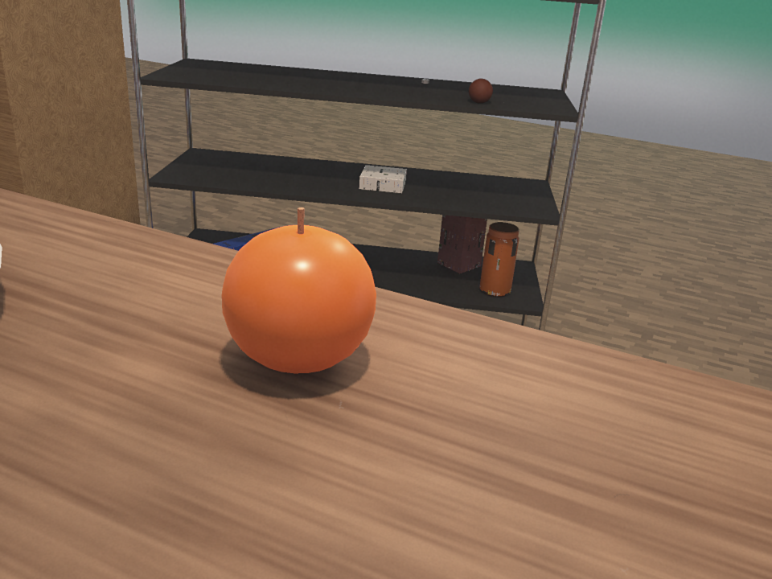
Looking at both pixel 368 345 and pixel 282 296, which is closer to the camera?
pixel 282 296

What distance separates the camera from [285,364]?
0.906 ft

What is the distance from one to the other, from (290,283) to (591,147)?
4172 mm

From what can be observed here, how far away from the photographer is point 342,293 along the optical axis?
0.269 m

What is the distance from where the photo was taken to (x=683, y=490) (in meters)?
0.247

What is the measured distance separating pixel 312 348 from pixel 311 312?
1.5 centimetres

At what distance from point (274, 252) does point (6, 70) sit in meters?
1.582

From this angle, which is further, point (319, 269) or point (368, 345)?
point (368, 345)

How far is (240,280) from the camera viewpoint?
27.1 cm

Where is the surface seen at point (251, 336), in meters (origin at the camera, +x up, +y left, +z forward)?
(-0.018, 0.050, 0.270)

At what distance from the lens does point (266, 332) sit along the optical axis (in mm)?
266

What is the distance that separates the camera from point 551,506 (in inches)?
9.27

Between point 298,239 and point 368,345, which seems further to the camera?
point 368,345

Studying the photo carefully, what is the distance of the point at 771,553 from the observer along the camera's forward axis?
0.223 m

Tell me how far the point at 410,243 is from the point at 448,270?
1.154 m

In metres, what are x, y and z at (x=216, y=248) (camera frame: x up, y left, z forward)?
(0.023, 0.094, 0.402)

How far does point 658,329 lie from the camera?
221.5 cm

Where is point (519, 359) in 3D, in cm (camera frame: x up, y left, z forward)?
(-3.1, -5.8, 31.6)

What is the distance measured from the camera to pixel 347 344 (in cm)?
27.8

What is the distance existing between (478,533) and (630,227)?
297.3cm

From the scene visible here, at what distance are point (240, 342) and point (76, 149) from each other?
5.624 ft
